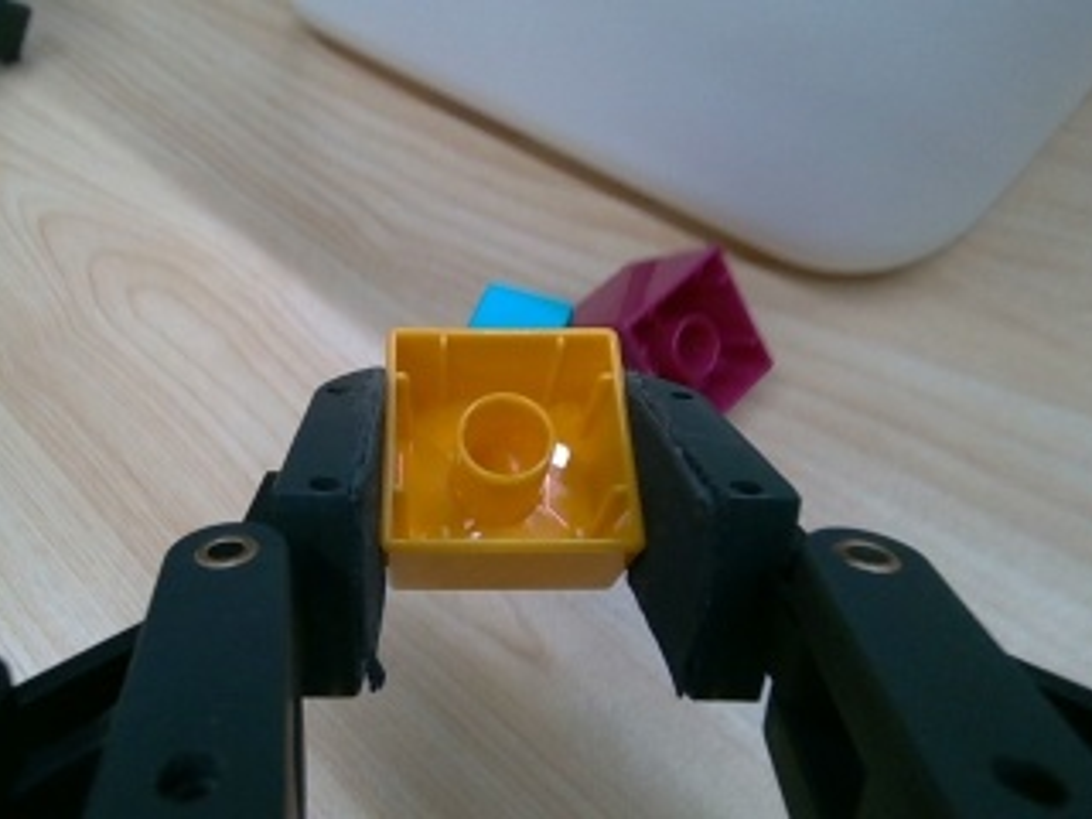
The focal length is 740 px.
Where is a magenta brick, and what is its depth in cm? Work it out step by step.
Location: (670, 305)
Opposite edges: (629, 267), (743, 394)
Span in pixels = sqrt((743 - 629)^2 + (394 - 267)^2) = 171 px
True span ≈ 3.8 cm
Distance from the camera = focal length * true span / span in pixels = 740 * 3.8 / 171 = 16.4 cm
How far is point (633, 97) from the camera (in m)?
0.180
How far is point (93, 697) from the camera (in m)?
0.065
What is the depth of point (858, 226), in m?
0.166
